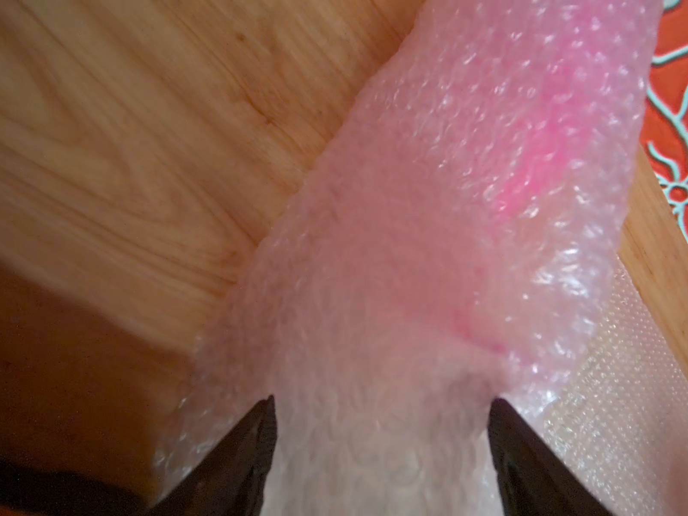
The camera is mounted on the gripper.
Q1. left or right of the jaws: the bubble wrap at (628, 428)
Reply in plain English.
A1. That's right.

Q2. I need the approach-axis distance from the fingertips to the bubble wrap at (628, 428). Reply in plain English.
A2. Estimated 10.0 centimeters.

